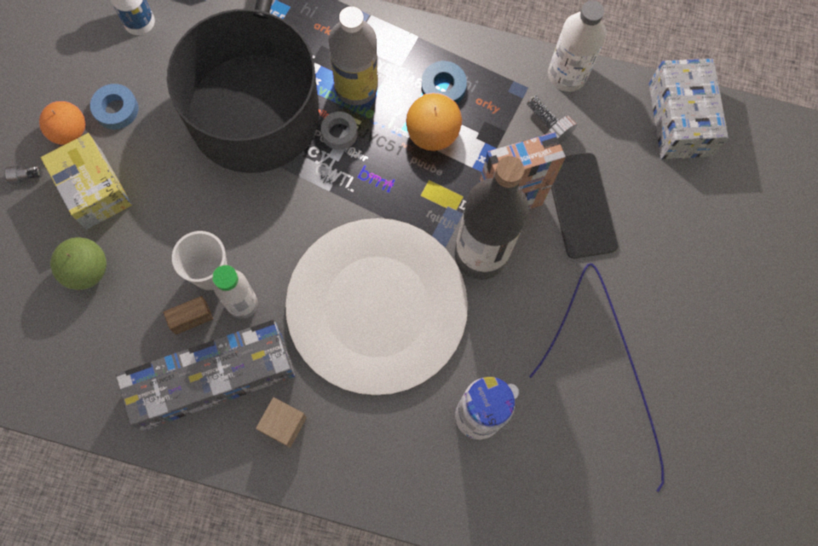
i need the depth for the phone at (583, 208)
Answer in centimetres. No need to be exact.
122 cm
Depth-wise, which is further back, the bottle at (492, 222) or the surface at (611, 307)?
the surface at (611, 307)
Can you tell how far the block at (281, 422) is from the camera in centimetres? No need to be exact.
109 cm
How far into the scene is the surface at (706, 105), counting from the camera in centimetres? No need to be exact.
121 cm
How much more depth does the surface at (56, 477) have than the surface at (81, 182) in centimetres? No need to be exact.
74 cm
